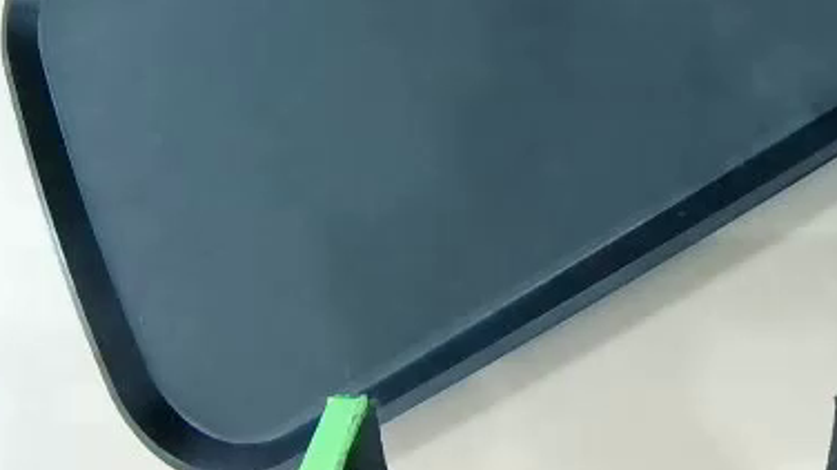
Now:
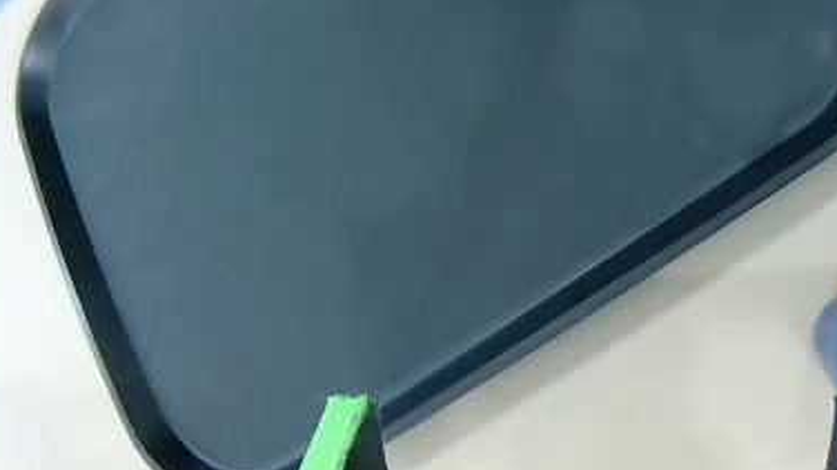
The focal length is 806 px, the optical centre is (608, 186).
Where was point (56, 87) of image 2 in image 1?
[46, 14]
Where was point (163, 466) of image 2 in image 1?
[148, 434]
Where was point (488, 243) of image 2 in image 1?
[523, 195]
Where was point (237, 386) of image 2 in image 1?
[232, 347]
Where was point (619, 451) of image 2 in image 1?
[662, 431]
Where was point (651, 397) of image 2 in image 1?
[699, 372]
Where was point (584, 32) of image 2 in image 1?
out of view
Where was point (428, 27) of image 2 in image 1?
out of view
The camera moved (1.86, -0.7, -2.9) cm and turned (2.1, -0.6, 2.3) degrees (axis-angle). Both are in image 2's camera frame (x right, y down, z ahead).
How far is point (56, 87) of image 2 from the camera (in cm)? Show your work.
Same point in image 1: (46, 14)
Lens distortion: too large to triangulate
Depth ≈ 32.4 cm
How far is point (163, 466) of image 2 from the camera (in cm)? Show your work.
Same point in image 1: (148, 434)
Lens distortion: too large to triangulate
Depth ≈ 27.5 cm
